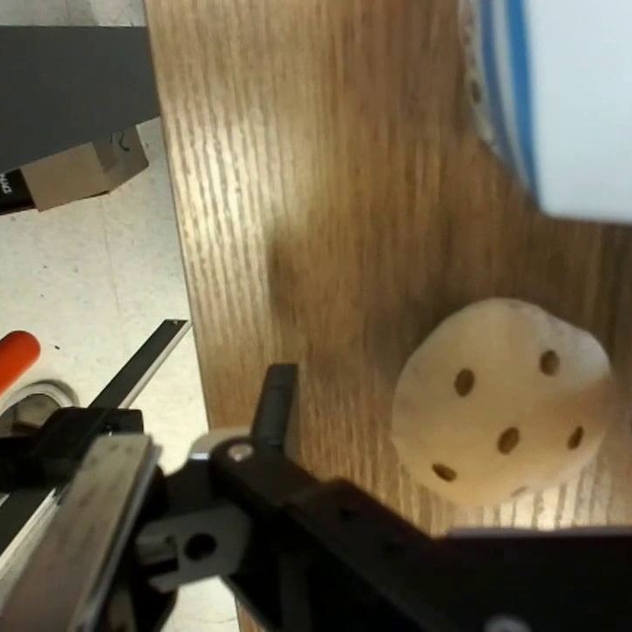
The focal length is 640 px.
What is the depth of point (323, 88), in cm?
15.5
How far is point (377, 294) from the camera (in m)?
0.176
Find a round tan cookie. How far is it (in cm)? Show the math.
Location: (506, 393)
Opposite edges: (453, 500), (548, 314)
Size in the image = sqrt((548 - 453)**2 + (500 - 314)**2) = 209 px
True size ~ 5.5 cm
Distance = focal length * true size / size in the image = 640 * 5.5 / 209 = 16.8 cm
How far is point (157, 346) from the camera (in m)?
0.400
